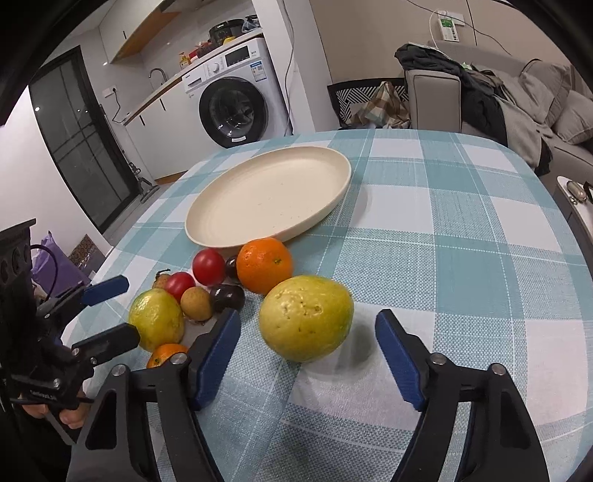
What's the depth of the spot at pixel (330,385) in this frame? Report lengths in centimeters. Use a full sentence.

Seen from the camera, the spot at pixel (330,385) lies at a depth of 11.6 cm.

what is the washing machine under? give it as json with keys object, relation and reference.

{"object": "washing machine", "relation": "under", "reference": "countertop"}

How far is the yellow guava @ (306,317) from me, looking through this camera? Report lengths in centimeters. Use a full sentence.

The z-distance from the camera to the yellow guava @ (306,317) is 10.1 cm.

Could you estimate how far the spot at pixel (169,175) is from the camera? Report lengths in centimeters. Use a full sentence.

The range from the camera to the spot at pixel (169,175) is 183.9 cm.

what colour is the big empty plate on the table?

cream, or off-white

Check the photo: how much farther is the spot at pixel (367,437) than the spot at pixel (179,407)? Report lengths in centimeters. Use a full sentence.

Taking the spot at pixel (179,407) as the reference, the spot at pixel (367,437) is farther away by 4.2 cm.

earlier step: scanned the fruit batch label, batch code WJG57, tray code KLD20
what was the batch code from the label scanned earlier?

WJG57

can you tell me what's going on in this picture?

a gripper is reaching toward a yellow-green fruit on a checked tablecloth, with more fruit and an empty plate nearby, and a kitchen area and a sofa in the background.

